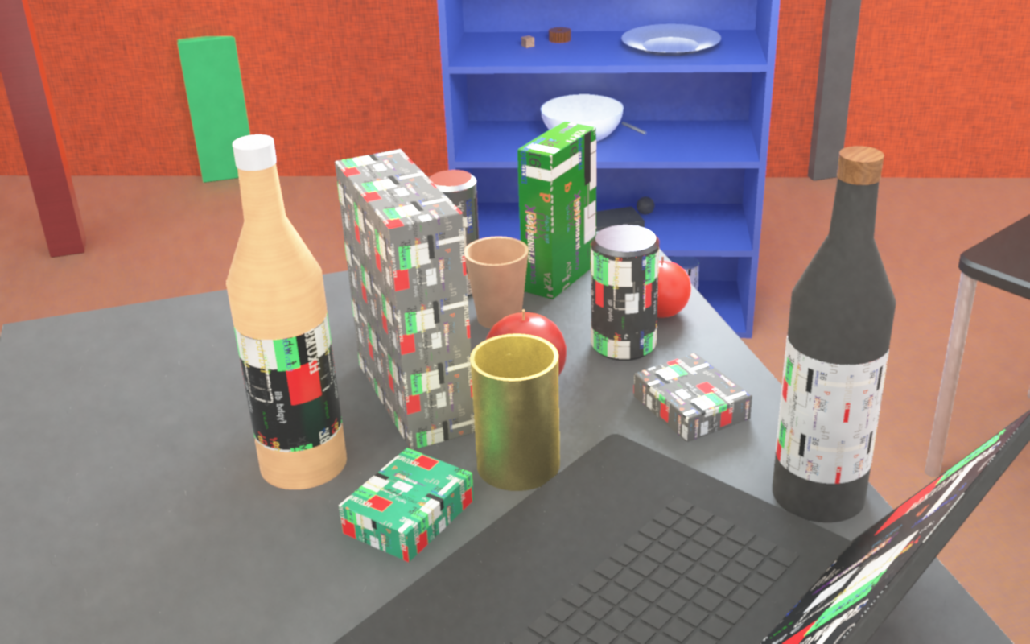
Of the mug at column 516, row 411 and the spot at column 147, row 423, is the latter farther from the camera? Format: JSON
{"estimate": true}
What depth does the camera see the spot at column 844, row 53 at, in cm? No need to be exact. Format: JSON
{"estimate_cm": 321}
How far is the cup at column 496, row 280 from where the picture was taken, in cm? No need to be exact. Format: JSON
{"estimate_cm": 116}
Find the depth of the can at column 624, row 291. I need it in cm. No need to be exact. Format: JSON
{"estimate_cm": 109}
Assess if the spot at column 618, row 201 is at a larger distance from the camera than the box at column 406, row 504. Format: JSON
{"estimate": true}
